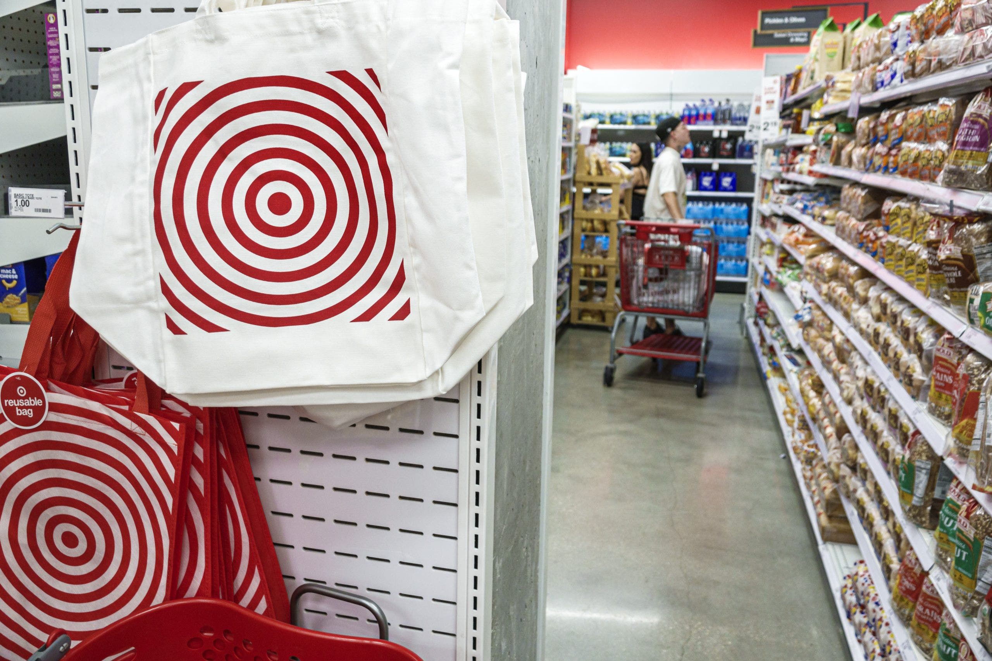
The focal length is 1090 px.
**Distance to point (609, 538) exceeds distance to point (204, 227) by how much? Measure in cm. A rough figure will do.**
It's 204 centimetres farther away.

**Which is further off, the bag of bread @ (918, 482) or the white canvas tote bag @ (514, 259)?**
The bag of bread is further away.

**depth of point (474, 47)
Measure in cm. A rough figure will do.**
About 129 centimetres.

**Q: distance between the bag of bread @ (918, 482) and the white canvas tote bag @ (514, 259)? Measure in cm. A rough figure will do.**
Approximately 140 centimetres.

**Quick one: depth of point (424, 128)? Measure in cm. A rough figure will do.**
Somewhere near 129 centimetres.

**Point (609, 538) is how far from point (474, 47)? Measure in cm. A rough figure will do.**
Around 236 centimetres, point to point.

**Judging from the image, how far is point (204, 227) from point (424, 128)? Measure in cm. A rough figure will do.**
I'd say 31 centimetres.

